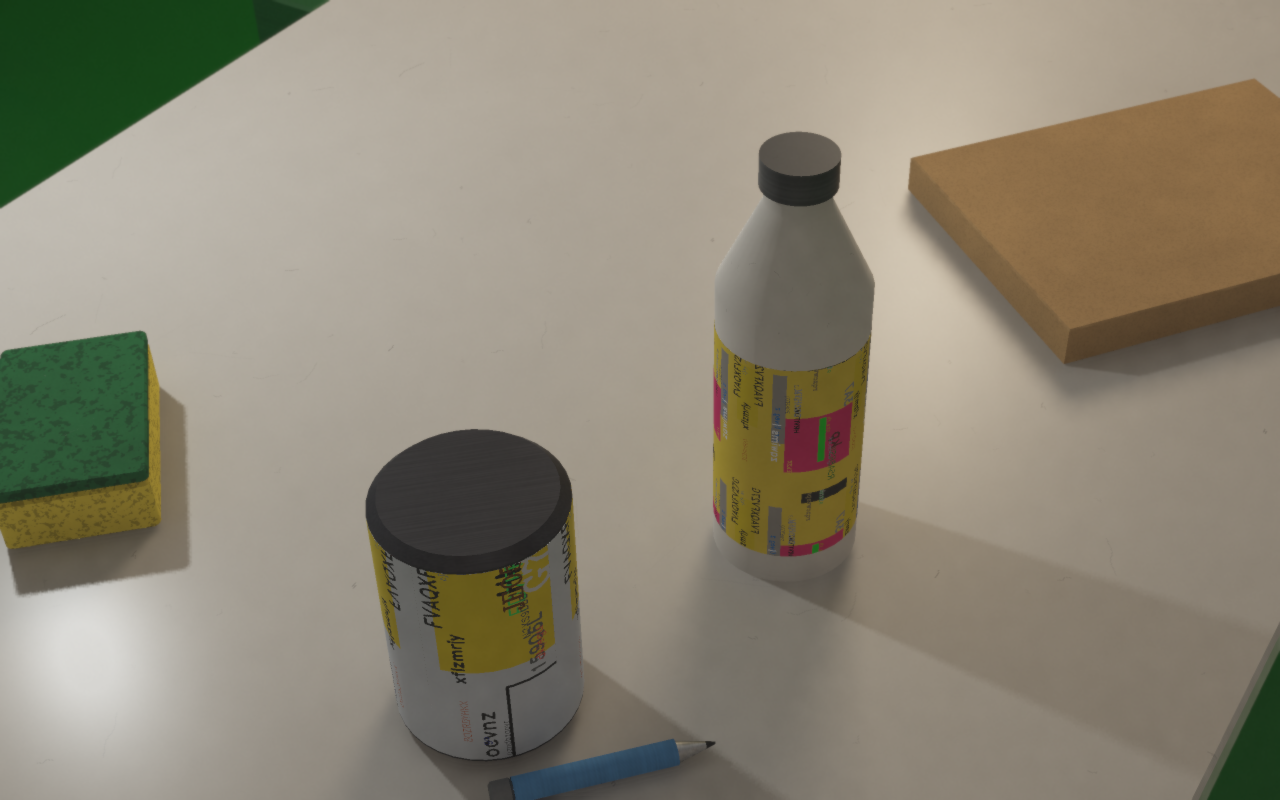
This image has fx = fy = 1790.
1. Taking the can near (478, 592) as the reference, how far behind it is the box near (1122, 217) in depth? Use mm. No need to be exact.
293 millimeters
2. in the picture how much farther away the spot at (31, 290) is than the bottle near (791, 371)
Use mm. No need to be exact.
243 millimeters
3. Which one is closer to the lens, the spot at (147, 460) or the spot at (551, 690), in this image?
the spot at (551, 690)
